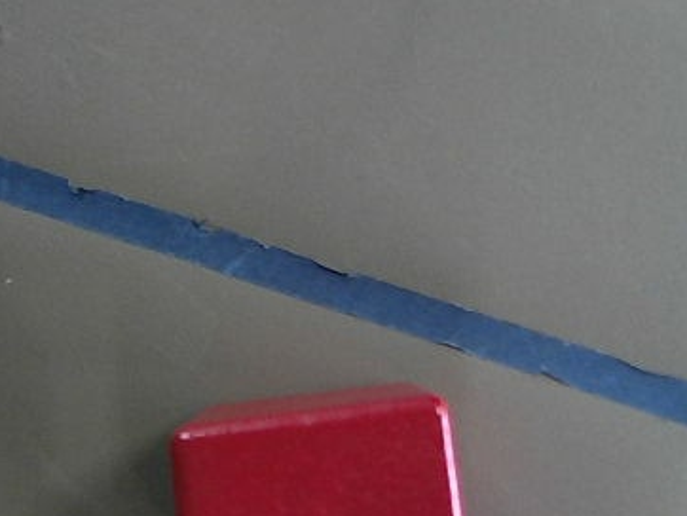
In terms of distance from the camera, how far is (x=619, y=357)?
0.676ft

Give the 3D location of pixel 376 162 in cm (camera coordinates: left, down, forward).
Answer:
(-0.8, -2.3, 20.7)

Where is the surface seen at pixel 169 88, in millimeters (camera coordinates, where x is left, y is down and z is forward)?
(41, -40, 207)

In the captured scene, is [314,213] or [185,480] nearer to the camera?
[185,480]

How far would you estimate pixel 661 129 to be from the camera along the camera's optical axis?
21.0cm

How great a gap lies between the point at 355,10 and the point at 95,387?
10.7 cm

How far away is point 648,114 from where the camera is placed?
0.210 metres

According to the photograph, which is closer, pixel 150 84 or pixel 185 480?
pixel 185 480

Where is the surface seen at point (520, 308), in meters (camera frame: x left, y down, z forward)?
(-0.041, 0.012, 0.206)

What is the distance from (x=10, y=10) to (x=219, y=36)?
0.165 feet

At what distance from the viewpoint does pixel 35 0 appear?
0.207 m

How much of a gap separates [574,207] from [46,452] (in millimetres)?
134

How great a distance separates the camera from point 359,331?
0.671ft

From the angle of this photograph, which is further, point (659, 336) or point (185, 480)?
point (659, 336)

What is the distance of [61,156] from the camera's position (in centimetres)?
20.5

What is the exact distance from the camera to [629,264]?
0.208 m

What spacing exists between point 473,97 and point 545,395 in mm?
72

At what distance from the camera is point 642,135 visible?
0.210m

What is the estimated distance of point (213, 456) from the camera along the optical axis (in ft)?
0.506

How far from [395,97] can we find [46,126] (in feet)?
0.271
